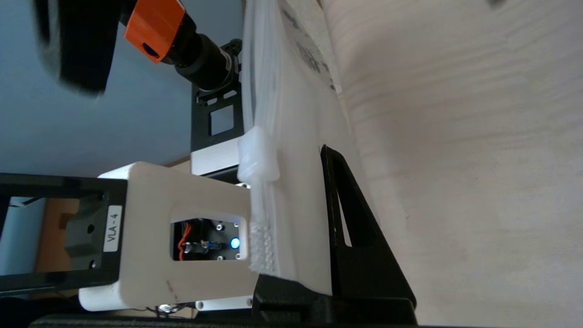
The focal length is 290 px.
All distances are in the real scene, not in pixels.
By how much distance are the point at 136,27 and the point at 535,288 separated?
547 millimetres

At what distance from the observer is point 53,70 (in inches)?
2.92

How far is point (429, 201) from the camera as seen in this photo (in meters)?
0.210

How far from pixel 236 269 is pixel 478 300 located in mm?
292

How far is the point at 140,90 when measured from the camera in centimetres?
97.6

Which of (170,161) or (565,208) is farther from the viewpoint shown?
(170,161)

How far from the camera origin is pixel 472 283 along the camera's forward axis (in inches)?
7.27

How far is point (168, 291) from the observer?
0.288 metres

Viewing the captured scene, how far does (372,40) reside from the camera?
26.6 cm

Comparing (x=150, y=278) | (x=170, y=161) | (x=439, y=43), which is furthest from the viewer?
(x=170, y=161)

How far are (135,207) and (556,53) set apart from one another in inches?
13.89

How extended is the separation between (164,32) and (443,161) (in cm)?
45.1

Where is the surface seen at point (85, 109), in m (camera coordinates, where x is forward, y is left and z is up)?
(1.008, 0.718, 0.195)

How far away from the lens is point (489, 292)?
0.179 m

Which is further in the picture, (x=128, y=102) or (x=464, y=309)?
(x=128, y=102)

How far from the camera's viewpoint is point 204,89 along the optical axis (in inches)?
23.30

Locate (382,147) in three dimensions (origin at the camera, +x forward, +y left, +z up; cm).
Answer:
(23.8, -7.3, 1.4)

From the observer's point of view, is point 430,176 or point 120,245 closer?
point 430,176

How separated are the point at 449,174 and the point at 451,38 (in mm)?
110

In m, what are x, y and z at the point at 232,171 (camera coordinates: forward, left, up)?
(0.513, 0.105, -0.012)

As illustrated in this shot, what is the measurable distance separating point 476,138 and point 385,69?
95 millimetres

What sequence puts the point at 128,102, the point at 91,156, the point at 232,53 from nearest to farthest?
the point at 232,53, the point at 128,102, the point at 91,156

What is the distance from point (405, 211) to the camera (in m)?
0.216
